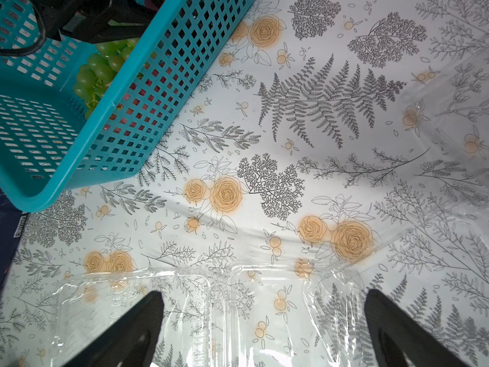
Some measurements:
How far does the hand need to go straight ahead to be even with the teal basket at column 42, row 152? 15.5 cm ahead.
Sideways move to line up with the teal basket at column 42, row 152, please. Just about 24.5 cm left.
